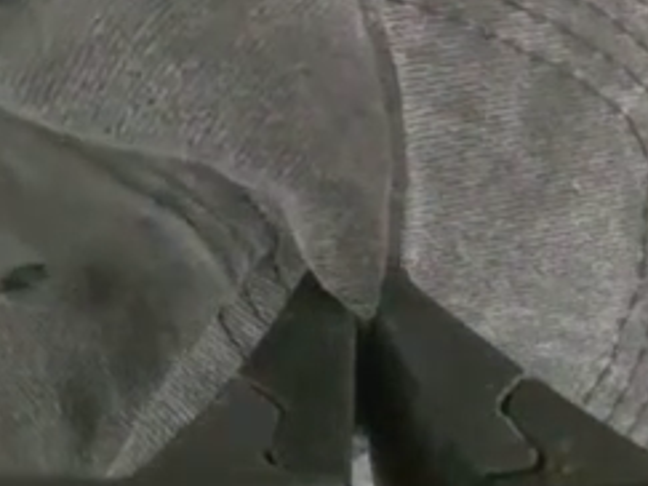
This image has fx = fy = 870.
What's the depth of point (430, 110) in this frame in millimetres?
110 millimeters
how far is it point (478, 289) to point (212, 180)
I need it in millimetres.
39 millimeters
Could you work out the distance between point (425, 156) and point (638, 313) in millimetres?
45 millimeters
Give me the direct distance from point (470, 407) to point (430, 110). I need it in millimetres.
49 millimeters
